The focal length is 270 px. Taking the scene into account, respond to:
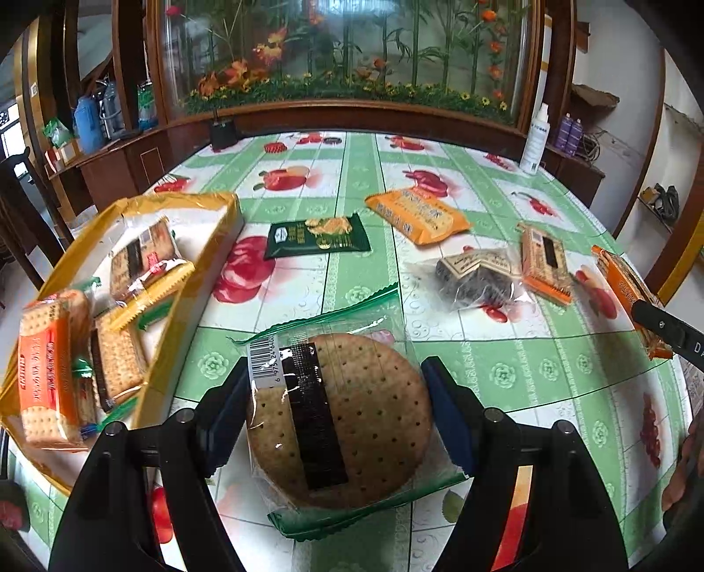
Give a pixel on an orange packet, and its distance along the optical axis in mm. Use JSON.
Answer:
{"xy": [418, 214], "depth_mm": 250}

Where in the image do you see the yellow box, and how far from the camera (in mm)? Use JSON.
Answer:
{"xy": [207, 282], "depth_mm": 190}

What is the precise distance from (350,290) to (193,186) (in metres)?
0.306

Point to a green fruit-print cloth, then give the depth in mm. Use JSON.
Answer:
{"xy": [506, 374], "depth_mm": 155}

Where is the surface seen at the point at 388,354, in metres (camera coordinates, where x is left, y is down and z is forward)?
(-0.020, 0.027, 0.107)

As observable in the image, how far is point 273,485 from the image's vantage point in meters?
0.076

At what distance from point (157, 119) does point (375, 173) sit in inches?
50.50

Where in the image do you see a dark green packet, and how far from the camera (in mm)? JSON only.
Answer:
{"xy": [317, 236], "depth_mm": 239}

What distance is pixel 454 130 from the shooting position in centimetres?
99.9

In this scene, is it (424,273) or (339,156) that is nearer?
(424,273)

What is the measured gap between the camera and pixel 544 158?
0.933m

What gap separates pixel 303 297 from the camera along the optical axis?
0.664 feet

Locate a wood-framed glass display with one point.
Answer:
[343, 57]

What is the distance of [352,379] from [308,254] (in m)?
0.151

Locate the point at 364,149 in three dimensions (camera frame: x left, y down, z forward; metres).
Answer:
(-0.047, -0.244, 0.431)

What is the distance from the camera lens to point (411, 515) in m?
0.100

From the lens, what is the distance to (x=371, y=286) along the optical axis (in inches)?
8.31

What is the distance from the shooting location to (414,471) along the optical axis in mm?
79

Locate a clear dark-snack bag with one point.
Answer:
(480, 275)

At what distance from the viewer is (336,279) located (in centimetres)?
21.6

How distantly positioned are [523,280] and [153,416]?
0.302m
